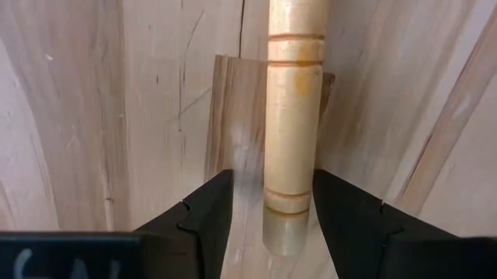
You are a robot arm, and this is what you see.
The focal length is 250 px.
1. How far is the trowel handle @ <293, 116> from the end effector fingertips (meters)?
The gap is 0.039 m.
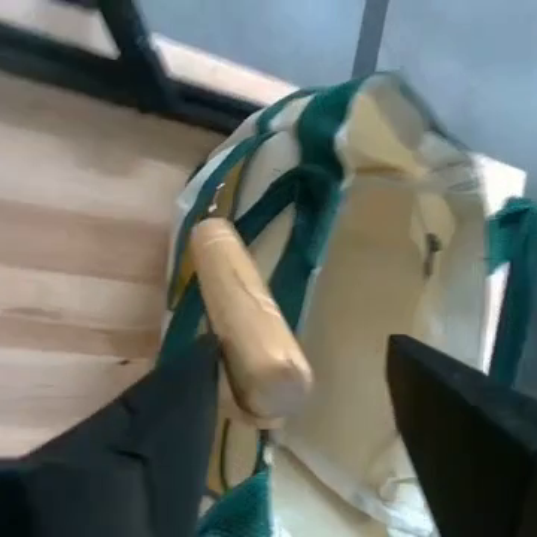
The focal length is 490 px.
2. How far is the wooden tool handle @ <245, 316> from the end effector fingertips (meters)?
The gap is 0.017 m.
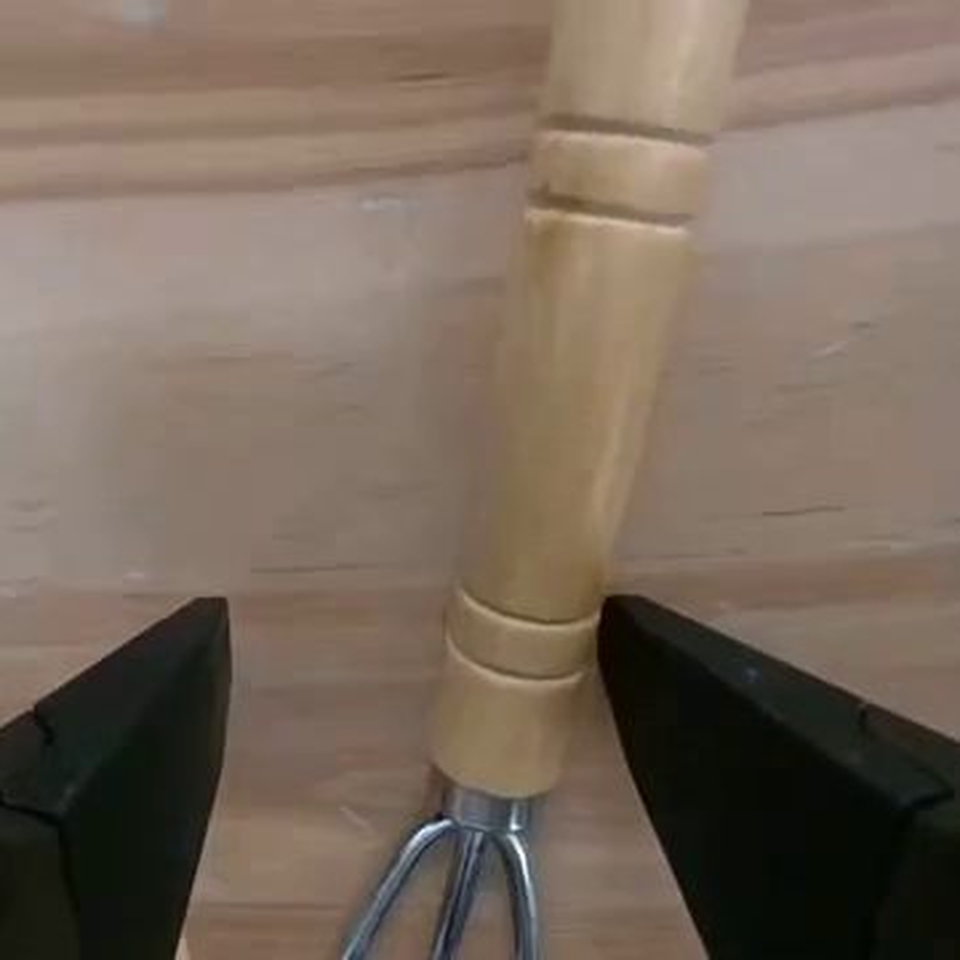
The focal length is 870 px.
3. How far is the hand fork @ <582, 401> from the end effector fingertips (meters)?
The gap is 0.035 m.
